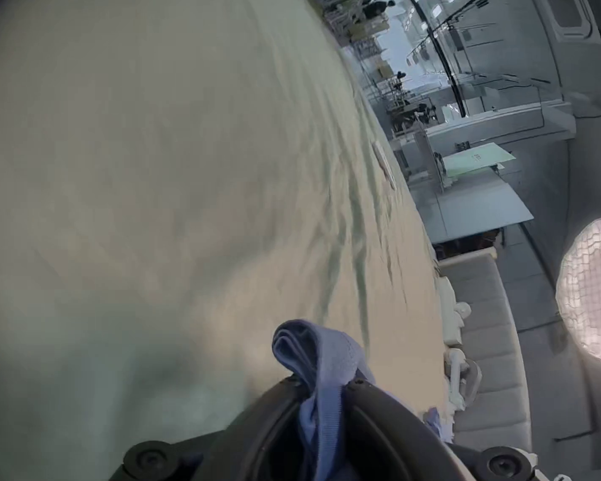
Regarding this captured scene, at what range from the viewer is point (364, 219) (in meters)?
0.364

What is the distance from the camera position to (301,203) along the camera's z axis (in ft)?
0.757

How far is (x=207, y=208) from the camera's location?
0.144m

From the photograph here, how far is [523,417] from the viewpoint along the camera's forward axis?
1.540ft

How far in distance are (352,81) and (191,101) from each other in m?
0.754

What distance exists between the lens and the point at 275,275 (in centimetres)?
17.6

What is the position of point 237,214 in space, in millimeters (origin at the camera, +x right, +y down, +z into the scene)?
(-43, -18, 163)

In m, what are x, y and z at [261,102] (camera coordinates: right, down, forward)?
(-0.043, -0.139, 0.219)

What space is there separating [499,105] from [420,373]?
7831 millimetres

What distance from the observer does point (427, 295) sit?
709 mm

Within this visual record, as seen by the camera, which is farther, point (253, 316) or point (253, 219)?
point (253, 219)

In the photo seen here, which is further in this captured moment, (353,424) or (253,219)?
(253,219)

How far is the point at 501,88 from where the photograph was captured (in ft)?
14.080

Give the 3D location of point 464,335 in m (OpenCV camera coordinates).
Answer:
(0.786, 0.452, 0.911)

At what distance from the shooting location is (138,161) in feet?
0.365

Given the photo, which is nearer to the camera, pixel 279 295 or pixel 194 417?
pixel 194 417

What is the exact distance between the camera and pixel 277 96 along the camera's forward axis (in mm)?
250

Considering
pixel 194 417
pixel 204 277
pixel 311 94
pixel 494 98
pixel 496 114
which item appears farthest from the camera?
pixel 494 98

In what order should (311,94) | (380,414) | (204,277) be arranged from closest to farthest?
(380,414) → (204,277) → (311,94)

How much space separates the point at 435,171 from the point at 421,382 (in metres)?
3.410

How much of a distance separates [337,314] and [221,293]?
0.423ft

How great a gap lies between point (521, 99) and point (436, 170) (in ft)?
16.291

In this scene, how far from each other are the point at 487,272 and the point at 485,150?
3827 millimetres
